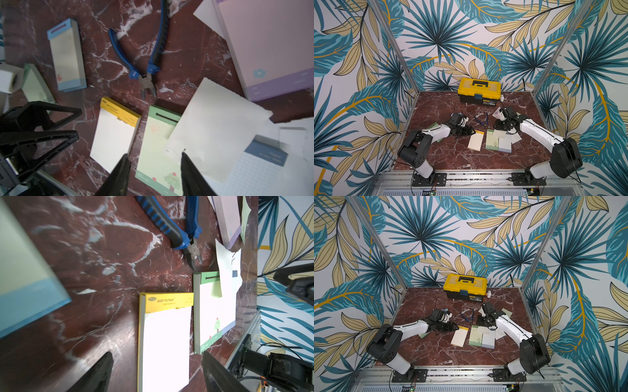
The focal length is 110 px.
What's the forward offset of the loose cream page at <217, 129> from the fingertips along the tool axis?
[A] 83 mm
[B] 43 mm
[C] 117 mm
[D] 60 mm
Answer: [D] 60 mm
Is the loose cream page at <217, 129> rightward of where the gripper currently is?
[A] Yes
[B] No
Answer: [A] Yes
